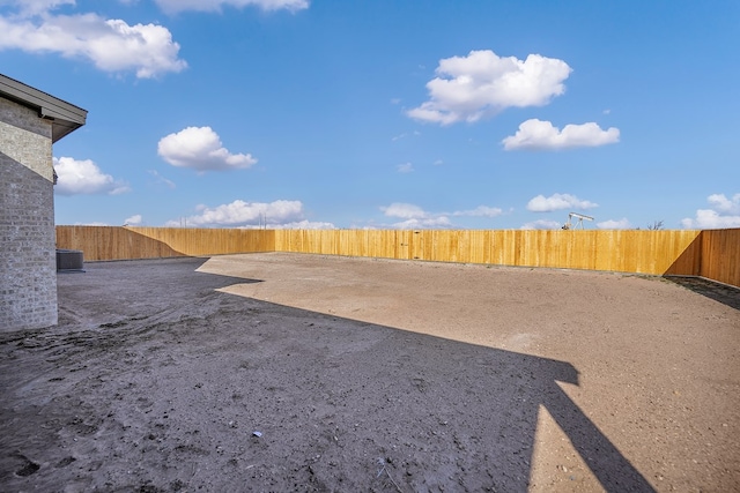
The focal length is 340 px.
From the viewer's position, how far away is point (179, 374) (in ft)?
13.7

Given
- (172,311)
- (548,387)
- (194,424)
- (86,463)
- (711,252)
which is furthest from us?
(711,252)

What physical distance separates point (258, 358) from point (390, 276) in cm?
941

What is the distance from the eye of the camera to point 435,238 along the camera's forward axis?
19656mm

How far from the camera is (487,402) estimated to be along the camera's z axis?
3.58 metres

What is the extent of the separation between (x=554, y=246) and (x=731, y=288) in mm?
6065

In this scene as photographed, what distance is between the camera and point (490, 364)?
15.1 ft

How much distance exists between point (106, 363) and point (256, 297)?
14.9ft

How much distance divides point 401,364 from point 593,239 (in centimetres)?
1416

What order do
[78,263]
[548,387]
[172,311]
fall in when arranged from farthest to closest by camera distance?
[78,263]
[172,311]
[548,387]

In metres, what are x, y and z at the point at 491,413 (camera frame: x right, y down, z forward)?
(1.20, 1.65, 3.37)

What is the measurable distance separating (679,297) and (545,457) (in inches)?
388

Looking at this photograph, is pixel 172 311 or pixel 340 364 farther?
pixel 172 311

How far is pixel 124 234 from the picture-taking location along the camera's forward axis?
20.7 metres

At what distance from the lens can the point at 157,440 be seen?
2865 millimetres

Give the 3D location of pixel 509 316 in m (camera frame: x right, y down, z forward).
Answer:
(2.95, 1.49, 7.26)

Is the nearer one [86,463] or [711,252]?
[86,463]

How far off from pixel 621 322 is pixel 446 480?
6252 mm

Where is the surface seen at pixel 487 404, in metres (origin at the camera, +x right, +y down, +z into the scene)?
(1.21, 1.63, 3.53)

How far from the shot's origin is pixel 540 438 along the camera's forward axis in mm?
3002

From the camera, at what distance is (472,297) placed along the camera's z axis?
9.48m

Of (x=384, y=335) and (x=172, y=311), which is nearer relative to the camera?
(x=384, y=335)

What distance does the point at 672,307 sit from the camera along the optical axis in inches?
323
